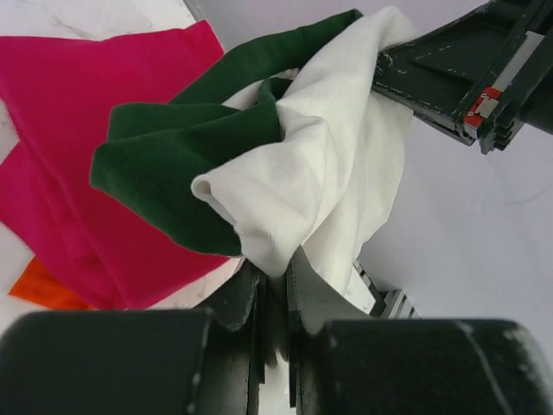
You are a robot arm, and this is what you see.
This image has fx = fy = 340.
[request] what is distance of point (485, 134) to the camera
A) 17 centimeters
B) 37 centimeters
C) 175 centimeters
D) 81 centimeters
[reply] A) 17 centimeters
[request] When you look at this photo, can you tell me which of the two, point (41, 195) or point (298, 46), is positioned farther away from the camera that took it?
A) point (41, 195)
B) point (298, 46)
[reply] A) point (41, 195)
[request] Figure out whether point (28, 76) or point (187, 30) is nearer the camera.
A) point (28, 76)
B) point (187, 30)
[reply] A) point (28, 76)
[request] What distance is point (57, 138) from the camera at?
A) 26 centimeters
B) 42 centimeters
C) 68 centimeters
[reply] A) 26 centimeters
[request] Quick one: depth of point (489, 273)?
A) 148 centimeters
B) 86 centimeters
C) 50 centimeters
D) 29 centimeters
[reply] C) 50 centimeters
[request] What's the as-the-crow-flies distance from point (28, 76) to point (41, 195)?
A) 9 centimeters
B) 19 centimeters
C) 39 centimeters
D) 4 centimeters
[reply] A) 9 centimeters
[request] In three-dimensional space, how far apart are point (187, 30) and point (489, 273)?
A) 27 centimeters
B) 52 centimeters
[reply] B) 52 centimeters
